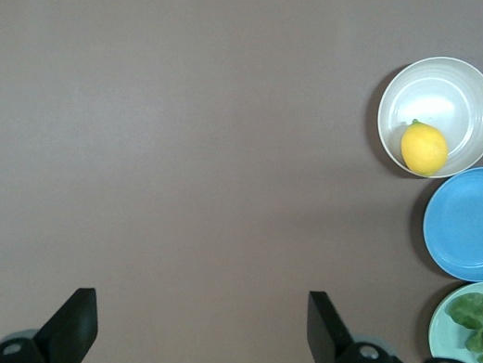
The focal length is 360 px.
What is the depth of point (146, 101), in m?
0.612
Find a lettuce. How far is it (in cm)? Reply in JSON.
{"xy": [479, 326], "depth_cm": 61.2}
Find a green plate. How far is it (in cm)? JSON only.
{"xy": [443, 343], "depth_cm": 63.4}
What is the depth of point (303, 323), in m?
0.642
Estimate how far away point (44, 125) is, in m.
0.617
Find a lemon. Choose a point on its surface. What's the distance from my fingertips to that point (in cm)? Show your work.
Where the fingertips would meet: at (202, 309), depth ≈ 16.4 cm
Lemon: at (425, 149), depth ≈ 55.8 cm
Ahead = object depth − fingertip depth = 55.8 − 16.4 = 39.4 cm
Right of the fingertips ≈ 32.3 cm
Down from the fingertips ≈ -10.0 cm
Distance = √(ahead² + right² + down²) = √(39.4² + 32.3² + (-10.0)²) = 51.9 cm
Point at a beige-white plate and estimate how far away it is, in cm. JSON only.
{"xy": [446, 96], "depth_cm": 60.1}
